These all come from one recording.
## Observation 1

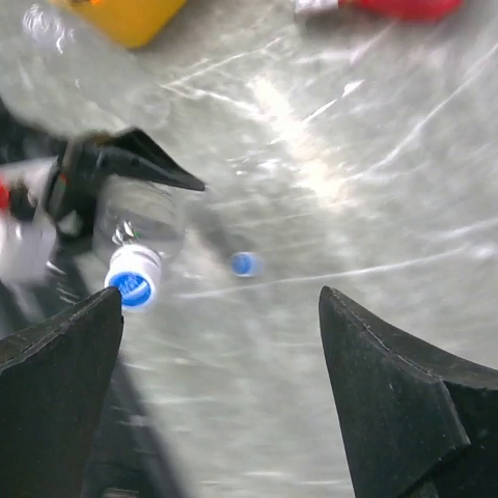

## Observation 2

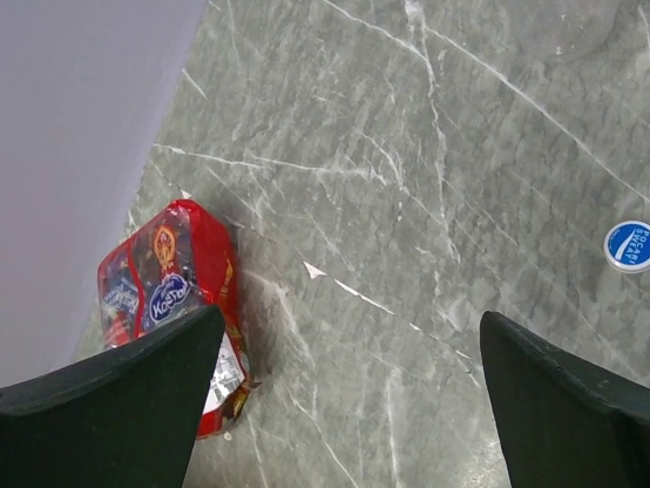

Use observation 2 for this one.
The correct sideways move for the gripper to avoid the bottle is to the left.
